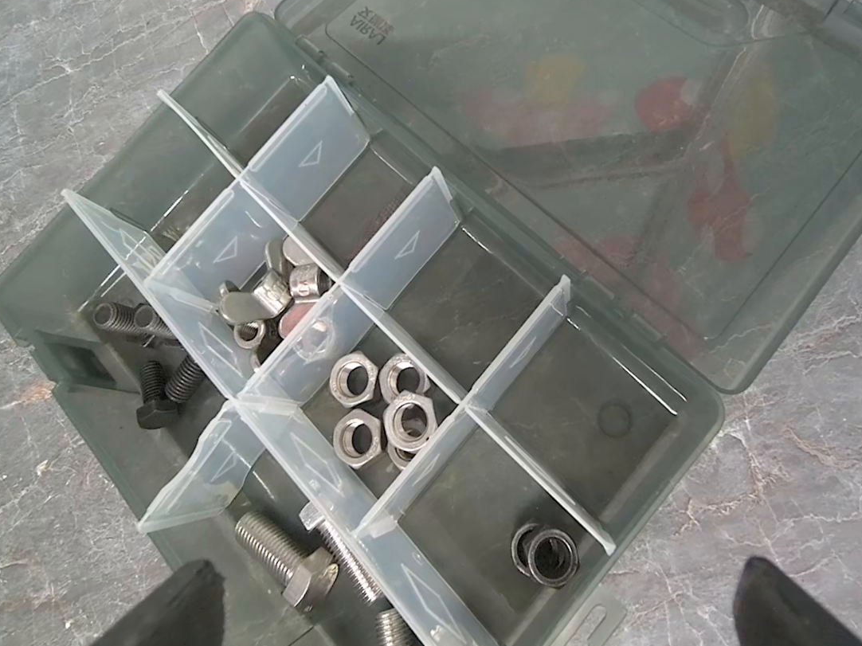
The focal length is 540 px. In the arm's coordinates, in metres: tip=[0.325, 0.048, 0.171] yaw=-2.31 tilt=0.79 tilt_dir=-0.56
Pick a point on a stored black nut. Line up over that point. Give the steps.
Stored black nut: pixel (547, 561)
Going straight down, the gripper lands at: (533, 527)
Error right in the picture ~ 0.004 m
Error up in the picture ~ -0.012 m
Picture right, in the arm's axes = (cos(yaw), sin(yaw)) = (cos(-2.31), sin(-2.31)) = (-0.674, -0.739)
Picture up, in the arm's axes = (-sin(yaw), cos(yaw)) = (0.739, -0.674)
Move = error right * picture right + error up * picture up = 0.004 * (-0.674, -0.739) + (-0.012) * (0.739, -0.674) = (-0.012, 0.005) m
New position = tip + move = (0.325, 0.048) + (-0.012, 0.005) = (0.313, 0.053) m
Distance to move = sqrt((-0.012)**2 + 0.005**2) = 0.013 m
Lined up to begin with (within 0.02 m)? 0.013 < 0.02, so yes
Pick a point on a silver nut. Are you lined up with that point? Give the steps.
Silver nut: pixel (356, 371)
Going straight down, the gripper lands at: (533, 527)
Error right in the picture ~ -0.090 m
Error up in the picture ~ 0.068 m
Picture right, in the arm's axes = (cos(yaw), sin(yaw)) = (cos(-2.31), sin(-2.31)) = (-0.674, -0.739)
Picture up, in the arm's axes = (-sin(yaw), cos(yaw)) = (0.739, -0.674)
Move = error right * picture right + error up * picture up = -0.090 * (-0.674, -0.739) + 0.068 * (0.739, -0.674) = (0.111, 0.021) m
New position = tip + move = (0.325, 0.048) + (0.111, 0.021) = (0.436, 0.069) m
Distance to move = sqrt(0.111**2 + 0.021**2) = 0.113 m
Lined up (within 0.02 m)? 0.113 >= 0.02, so no
